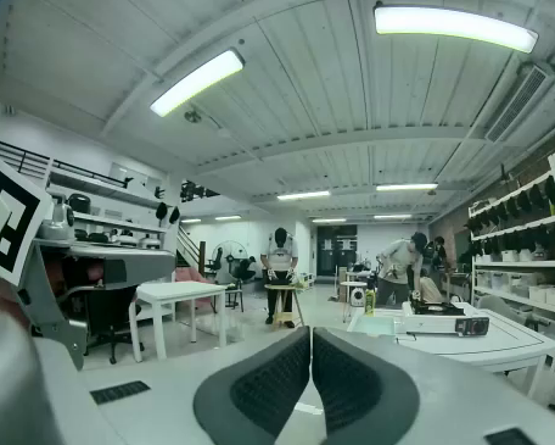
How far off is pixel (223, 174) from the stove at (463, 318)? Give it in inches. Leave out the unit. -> 185.1
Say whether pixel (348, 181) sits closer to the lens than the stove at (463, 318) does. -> no
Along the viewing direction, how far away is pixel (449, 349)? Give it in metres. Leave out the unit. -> 0.371
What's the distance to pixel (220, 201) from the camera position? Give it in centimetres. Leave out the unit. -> 616.7
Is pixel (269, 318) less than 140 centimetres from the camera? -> no
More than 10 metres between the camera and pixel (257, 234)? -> no
